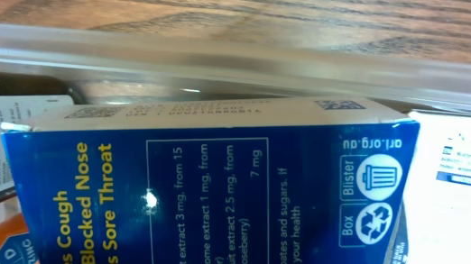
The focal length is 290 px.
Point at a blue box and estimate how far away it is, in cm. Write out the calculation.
Location: (202, 204)
Endpoints: (22, 203), (399, 203)
Size in the image = 399 - 22 = 377 px
Physical size ~ 7.4 cm
Depth = focal length * physical size / size in the image = 290 * 7.4 / 377 = 5.7 cm
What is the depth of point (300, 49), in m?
0.141
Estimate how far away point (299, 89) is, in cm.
14.4
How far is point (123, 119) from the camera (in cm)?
6.1
